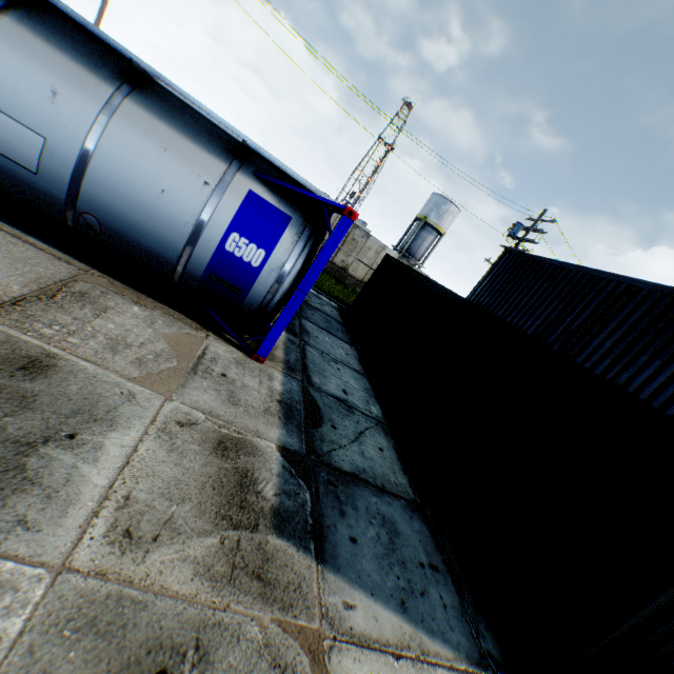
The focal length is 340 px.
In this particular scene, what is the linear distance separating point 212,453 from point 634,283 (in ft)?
35.8

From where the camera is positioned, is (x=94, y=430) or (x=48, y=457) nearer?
(x=48, y=457)

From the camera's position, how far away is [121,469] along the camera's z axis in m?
2.88

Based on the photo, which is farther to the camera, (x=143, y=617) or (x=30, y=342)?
(x=30, y=342)

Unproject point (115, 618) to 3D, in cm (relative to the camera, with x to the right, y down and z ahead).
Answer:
(-136, 172, 206)

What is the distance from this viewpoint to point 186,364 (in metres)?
4.67

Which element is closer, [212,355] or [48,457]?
[48,457]

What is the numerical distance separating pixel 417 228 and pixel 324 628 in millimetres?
41214

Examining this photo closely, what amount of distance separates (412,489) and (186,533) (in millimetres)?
3709

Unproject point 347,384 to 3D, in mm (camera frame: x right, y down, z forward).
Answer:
(225, 1075, 7562)

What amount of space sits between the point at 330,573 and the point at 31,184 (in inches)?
246

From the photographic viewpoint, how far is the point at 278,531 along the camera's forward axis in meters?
3.27

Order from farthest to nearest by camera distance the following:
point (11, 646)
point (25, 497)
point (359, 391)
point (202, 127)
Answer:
point (359, 391)
point (202, 127)
point (25, 497)
point (11, 646)

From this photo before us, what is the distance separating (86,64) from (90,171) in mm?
1316

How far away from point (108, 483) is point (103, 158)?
14.0 ft

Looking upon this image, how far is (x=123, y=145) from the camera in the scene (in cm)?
459

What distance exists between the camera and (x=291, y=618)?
266 cm

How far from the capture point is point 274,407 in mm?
5070

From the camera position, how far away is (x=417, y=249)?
134 ft

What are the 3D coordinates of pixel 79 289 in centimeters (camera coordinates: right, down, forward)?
(-358, -67, 469)

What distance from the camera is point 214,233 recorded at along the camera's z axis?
5.11m

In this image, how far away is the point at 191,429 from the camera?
3.72 meters

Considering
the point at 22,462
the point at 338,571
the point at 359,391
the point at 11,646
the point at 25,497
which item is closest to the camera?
the point at 11,646
